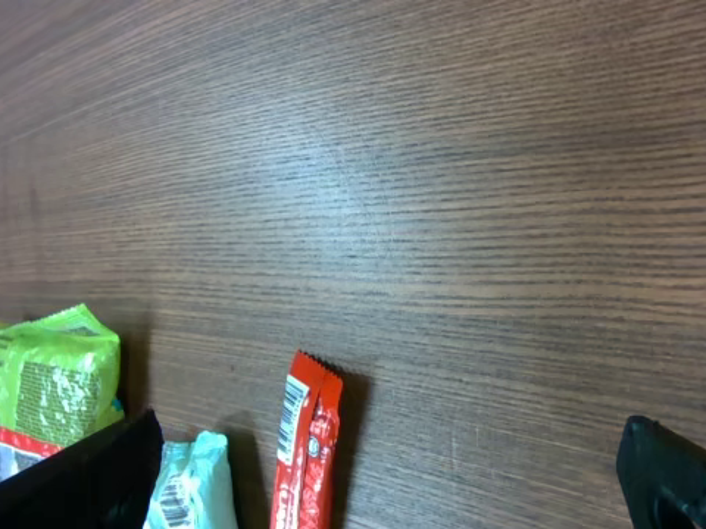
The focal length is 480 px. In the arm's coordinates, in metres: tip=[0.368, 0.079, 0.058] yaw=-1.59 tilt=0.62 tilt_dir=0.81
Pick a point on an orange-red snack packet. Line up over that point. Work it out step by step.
Orange-red snack packet: at (308, 440)
Going straight down, the gripper lands at: (489, 365)
Error right in the image ~ -0.067 m
Error up in the image ~ -0.034 m
Image right, in the arm's axes = (cos(yaw), sin(yaw)) = (cos(-1.59), sin(-1.59)) = (-0.019, -1.000)
Image up, in the arm's axes = (-sin(yaw), cos(yaw)) = (1.000, -0.019)
Move = error right * image right + error up * image up = -0.067 * (-0.019, -1.000) + (-0.034) * (1.000, -0.019) = (-0.033, 0.068) m
New position = tip + move = (0.368, 0.079) + (-0.033, 0.068) = (0.335, 0.147) m
Distance to move = sqrt((-0.033)**2 + 0.068**2) = 0.076 m
Lined up already (within 0.02 m)? 0.076 >= 0.02, so no
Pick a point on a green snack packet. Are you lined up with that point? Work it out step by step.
Green snack packet: at (43, 401)
Going straight down, the gripper lands at: (489, 365)
Error right in the image ~ -0.229 m
Error up in the image ~ -0.041 m
Image right, in the arm's axes = (cos(yaw), sin(yaw)) = (cos(-1.59), sin(-1.59)) = (-0.019, -1.000)
Image up, in the arm's axes = (-sin(yaw), cos(yaw)) = (1.000, -0.019)
Move = error right * image right + error up * image up = -0.229 * (-0.019, -1.000) + (-0.041) * (1.000, -0.019) = (-0.037, 0.230) m
New position = tip + move = (0.368, 0.079) + (-0.037, 0.230) = (0.331, 0.309) m
Distance to move = sqrt((-0.037)**2 + 0.230**2) = 0.233 m
Lined up (within 0.02 m)? 0.233 >= 0.02, so no
